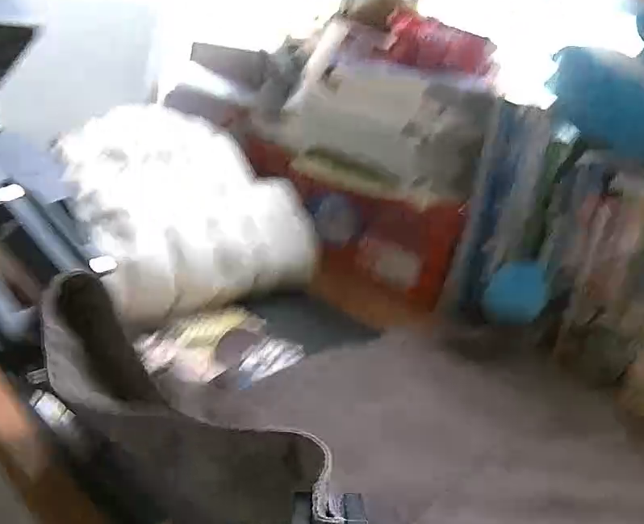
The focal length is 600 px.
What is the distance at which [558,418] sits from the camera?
542mm

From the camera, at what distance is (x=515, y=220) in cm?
73.0

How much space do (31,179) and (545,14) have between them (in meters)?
0.86

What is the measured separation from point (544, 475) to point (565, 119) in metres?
0.46

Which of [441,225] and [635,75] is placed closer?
[635,75]

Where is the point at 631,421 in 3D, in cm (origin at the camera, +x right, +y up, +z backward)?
(33.0, -15.7, -56.5)

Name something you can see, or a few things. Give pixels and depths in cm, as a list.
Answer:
- garment (478, 421): 50.0 cm

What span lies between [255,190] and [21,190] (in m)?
0.47

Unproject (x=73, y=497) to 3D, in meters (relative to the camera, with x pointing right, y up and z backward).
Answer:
(-0.162, -0.146, -0.342)

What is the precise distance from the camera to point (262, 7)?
929mm

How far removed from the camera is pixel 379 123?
2.416 feet

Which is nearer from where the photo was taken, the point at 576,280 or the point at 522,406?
the point at 522,406

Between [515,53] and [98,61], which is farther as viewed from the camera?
[515,53]

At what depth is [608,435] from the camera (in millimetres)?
525

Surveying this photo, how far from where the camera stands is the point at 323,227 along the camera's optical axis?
90.2 cm

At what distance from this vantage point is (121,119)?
683mm

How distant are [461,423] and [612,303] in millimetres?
316

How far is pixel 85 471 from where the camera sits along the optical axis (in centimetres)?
36.9
